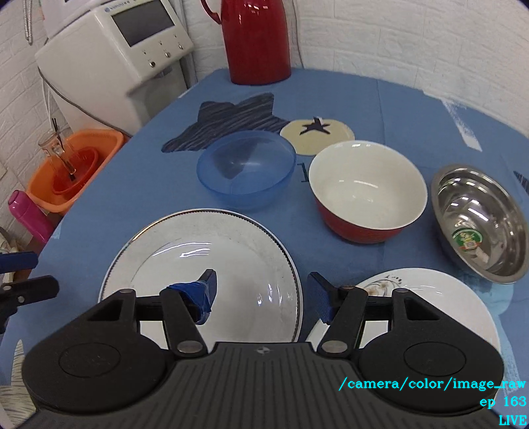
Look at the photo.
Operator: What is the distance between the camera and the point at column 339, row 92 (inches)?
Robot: ~16.4 inches.
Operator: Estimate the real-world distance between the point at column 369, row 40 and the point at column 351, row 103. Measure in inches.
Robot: ~7.6 inches.
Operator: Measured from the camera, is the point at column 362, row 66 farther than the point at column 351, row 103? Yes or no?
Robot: Yes.
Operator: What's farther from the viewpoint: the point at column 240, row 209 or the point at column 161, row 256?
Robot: The point at column 240, row 209.
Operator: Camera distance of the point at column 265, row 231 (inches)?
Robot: ~8.1 inches.
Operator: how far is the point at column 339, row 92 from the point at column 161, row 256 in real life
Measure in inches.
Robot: ~16.3 inches.
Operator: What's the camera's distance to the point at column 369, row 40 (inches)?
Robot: ~15.7 inches.
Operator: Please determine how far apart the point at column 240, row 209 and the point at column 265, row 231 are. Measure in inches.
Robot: ~2.4 inches.
